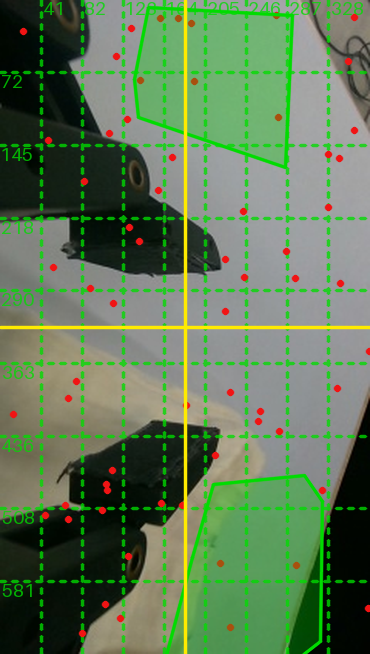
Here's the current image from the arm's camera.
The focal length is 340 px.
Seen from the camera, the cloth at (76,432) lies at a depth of 15 cm.
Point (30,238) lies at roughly 15 cm from the camera.
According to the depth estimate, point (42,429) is 15 cm from the camera.
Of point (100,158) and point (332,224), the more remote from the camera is point (332,224).
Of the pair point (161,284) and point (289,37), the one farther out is point (289,37).
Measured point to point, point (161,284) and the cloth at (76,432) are 8 cm apart.
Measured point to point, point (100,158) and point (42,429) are 12 cm apart.
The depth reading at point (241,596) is 21 cm.
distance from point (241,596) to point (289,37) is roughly 38 cm
